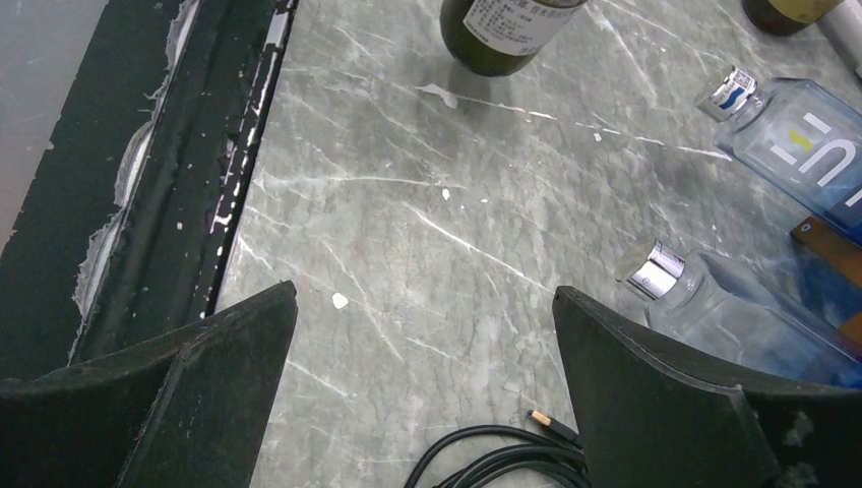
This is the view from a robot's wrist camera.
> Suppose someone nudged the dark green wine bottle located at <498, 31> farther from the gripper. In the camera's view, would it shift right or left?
right
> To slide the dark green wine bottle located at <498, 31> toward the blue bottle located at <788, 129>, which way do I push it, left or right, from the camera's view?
right
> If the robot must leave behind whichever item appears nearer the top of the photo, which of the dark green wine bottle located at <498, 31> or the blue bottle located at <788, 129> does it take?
the blue bottle
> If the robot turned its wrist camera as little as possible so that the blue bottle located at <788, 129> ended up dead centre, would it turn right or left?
right
